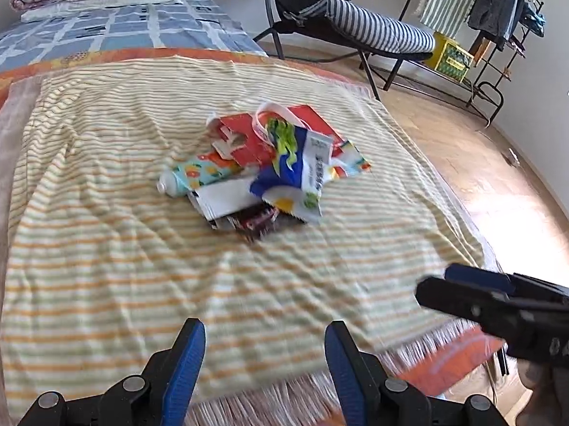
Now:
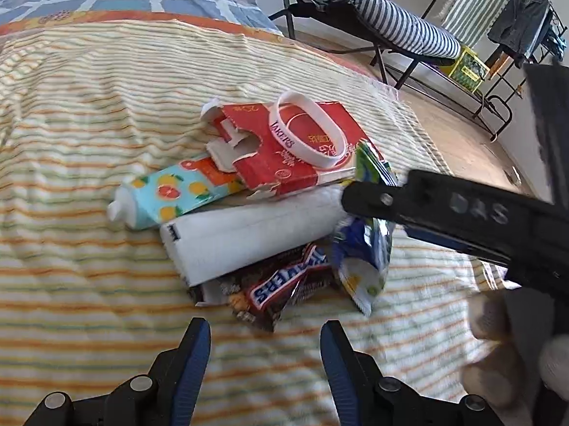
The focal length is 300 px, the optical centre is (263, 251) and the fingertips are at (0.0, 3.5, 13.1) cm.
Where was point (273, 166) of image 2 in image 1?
[256, 153]
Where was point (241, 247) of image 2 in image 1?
[239, 199]
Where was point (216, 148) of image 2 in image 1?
[218, 145]
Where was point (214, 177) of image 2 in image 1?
[219, 163]
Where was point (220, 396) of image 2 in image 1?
[229, 282]
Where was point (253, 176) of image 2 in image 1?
[244, 160]
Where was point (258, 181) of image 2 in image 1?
[247, 162]
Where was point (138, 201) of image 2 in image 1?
[177, 180]
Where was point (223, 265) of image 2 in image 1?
[228, 208]
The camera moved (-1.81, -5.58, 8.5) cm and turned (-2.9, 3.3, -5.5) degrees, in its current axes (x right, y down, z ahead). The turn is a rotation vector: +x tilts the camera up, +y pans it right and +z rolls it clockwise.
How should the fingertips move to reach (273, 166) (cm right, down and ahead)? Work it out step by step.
Match in image 1: (256, 153)
Lens distortion: too large to triangulate
Depth by eye ≈ 17.6 cm
Right of the camera = (x − centre x) × depth ÷ focal length = (273 − 263) × 17.6 ÷ 300 = 0.6 cm
Down from the camera = (y − centre y) × depth ÷ focal length = (166 − 251) × 17.6 ÷ 300 = -5.0 cm
Offset = (right, down, depth) − fingertips = (0.6, -5.0, 17.6) − (0.0, 3.5, 13.1) = (0.6, -8.5, 4.5) cm
Between the fingers? no
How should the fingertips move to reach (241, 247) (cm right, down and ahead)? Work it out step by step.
Match in image 1: (239, 199)
Lens distortion: small
Without the rotation = (239, 199) rotated by (2.9, -3.3, 5.5) degrees = (227, 180)
Disparity in y = 180 − 247 = -67 px
Pixels from centre = 180 − 251 = -71 px
Depth = (focal length × move down − pixels from centre × move ahead) ÷ disparity = (300 × (-5.58) − (-71) × 8.5) ÷ (-67) = (-1674 − (-603.5)) ÷ (-67) = -1070.5 ÷ (-67) = 16.0 cm
Right of the camera = (x − centre x) × depth ÷ focal length = (241 − 263) × 16.0 ÷ 300 = -1.2 cm
Down from the camera = (y − centre y) × depth ÷ focal length = (247 − 251) × 16.0 ÷ 300 = -0.2 cm
Offset = (right, down, depth) − fingertips = (-1.2, -0.2, 16.0) − (0.0, 3.5, 13.1) = (-1.2, -3.7, 2.9) cm
Between the fingers? no
